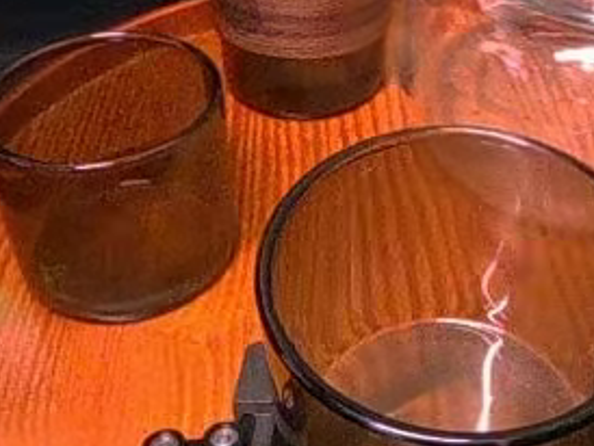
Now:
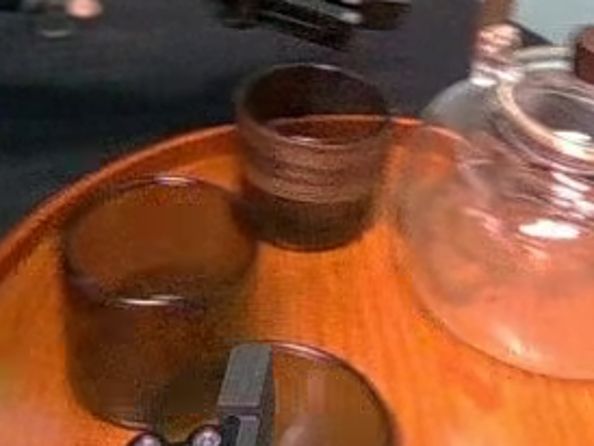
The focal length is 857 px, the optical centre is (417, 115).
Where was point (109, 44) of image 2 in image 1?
out of view
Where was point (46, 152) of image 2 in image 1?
[21, 41]
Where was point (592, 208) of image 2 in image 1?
out of view
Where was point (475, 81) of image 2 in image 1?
out of view
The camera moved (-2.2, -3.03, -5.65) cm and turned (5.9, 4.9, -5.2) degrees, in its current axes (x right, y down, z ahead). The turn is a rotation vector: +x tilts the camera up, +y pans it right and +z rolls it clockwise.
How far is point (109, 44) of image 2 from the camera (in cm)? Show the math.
Match in image 1: out of view, so can't triangulate
Depth: about 52.4 cm
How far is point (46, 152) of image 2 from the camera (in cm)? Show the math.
Match in image 1: (21, 41)
Lens distortion: small
Corrected for the turn = (21, 41) rotated by (-5.9, -4.9, 5.2) degrees = (-64, 88)
Parallax in x = -64 - 46 = -110 px
Pixels from centre = -64 - 417 = -481 px
Depth = (focal length * move right - pixels from centre * move ahead) / parallax = (857 * (-2.2) - (-481) * (-5.65)) / (-110) = (-1885.4 - 2717.65) / (-110) = -4603.05 / (-110) = 41.8 cm
